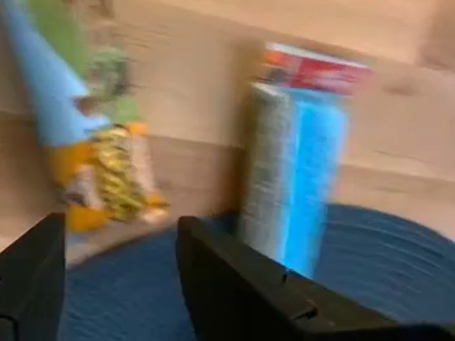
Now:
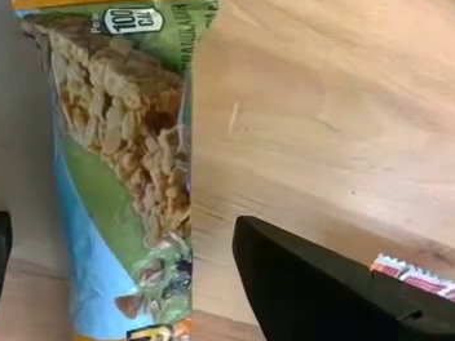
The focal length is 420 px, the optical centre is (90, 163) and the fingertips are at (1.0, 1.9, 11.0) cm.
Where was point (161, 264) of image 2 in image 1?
[103, 66]
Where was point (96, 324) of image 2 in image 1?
[58, 129]
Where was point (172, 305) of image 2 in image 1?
[121, 106]
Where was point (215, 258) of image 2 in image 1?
[148, 83]
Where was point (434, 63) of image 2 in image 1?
out of view
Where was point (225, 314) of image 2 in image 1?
[168, 134]
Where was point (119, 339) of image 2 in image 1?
[82, 139]
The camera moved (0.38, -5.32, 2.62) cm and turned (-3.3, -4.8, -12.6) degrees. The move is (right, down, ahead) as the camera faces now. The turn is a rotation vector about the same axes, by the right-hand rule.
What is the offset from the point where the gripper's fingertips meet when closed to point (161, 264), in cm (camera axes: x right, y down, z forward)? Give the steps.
Same point in image 1: (103, 66)
Lens distortion: small
With the camera's turn undone = (103, 66) rotated by (3.3, 4.8, 12.6) degrees = (163, 49)
Shift in y = 49 - 264 = -215 px
Pixels from centre = 49 - 163 = -114 px
Depth = (focal length * move down - pixels from centre * move ahead) / shift = (420 * (-5.32) - (-114) * 2.62) / (-215) = (-2234.4 - (-298.68)) / (-215) = -1935.72 / (-215) = 9.0 cm
Right of the camera = (x - centre x) * depth / focal length = (161 - 90) * 9.0 / 420 = 1.5 cm
Down from the camera = (y - centre y) * depth / focal length = (264 - 163) * 9.0 / 420 = 2.2 cm
From the fingertips = (right, down, depth) - fingertips = (1.5, 2.2, 9.0) - (1.0, 1.9, 11.0) = (0.5, 0.3, -2.0) cm
Between the fingers? yes
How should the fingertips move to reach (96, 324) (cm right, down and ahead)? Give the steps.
Same point in image 1: (58, 129)
Lens distortion: small
With the camera's turn undone = (58, 129) rotated by (3.3, 4.8, 12.6) degrees = (104, 102)
Shift in y = 102 - 324 = -222 px
Pixels from centre = 102 - 163 = -61 px
Depth = (focal length * move down - pixels from centre * move ahead) / shift = (420 * (-5.32) - (-61) * 2.62) / (-222) = (-2234.4 - (-159.82)) / (-222) = -2074.58 / (-222) = 9.3 cm
Right of the camera = (x - centre x) * depth / focal length = (96 - 90) * 9.3 / 420 = 0.1 cm
Down from the camera = (y - centre y) * depth / focal length = (324 - 163) * 9.3 / 420 = 3.6 cm
From the fingertips = (right, down, depth) - fingertips = (0.1, 3.6, 9.3) - (1.0, 1.9, 11.0) = (-0.9, 1.7, -1.7) cm
Between the fingers? maybe
